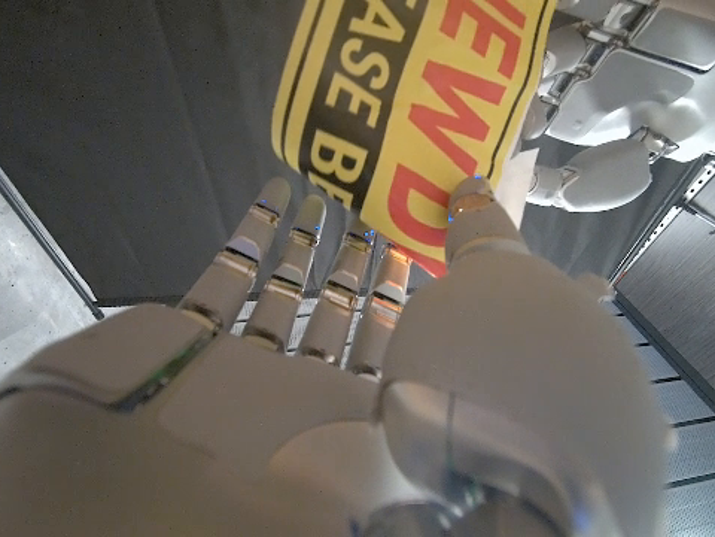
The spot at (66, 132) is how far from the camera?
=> Roughly 58.3 cm from the viewpoint.
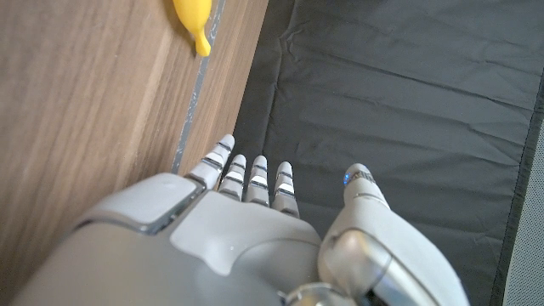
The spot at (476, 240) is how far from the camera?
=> Roughly 54.5 cm from the viewpoint.
